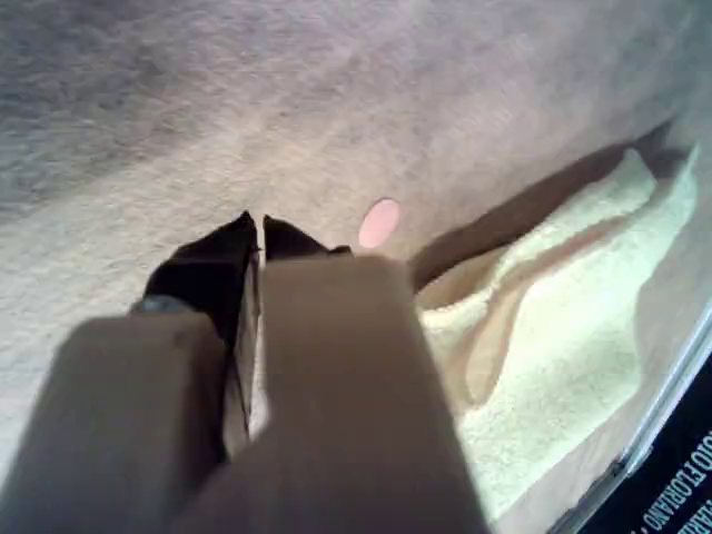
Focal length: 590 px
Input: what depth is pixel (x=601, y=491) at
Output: 738 millimetres
